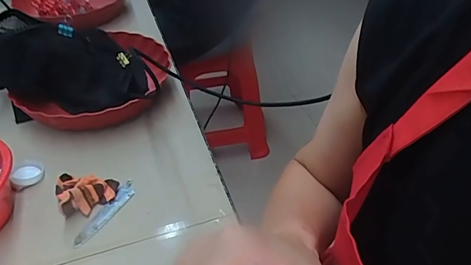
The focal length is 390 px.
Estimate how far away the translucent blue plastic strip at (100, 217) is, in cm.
47.2
